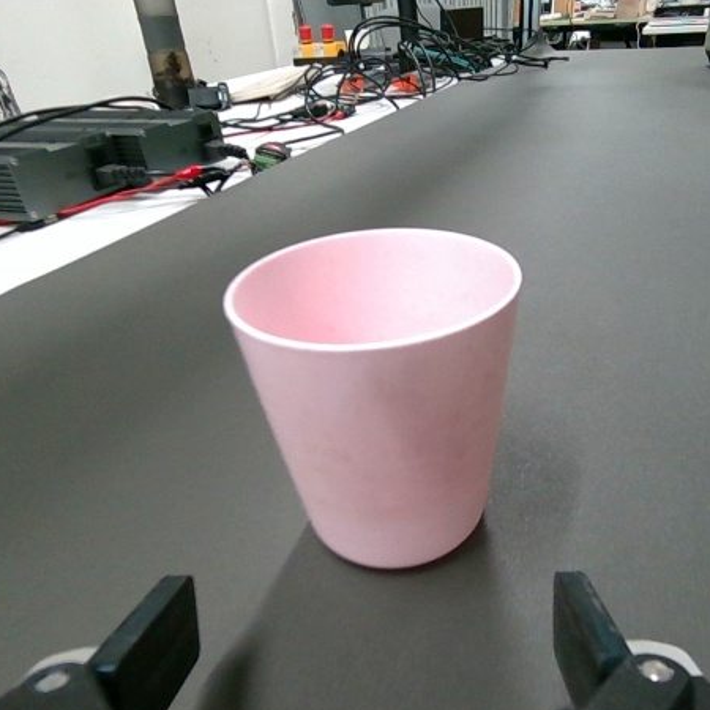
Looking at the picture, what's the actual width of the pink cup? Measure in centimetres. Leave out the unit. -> 6.4
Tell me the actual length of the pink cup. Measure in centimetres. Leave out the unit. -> 9.7
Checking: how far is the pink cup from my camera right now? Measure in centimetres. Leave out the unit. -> 14.2
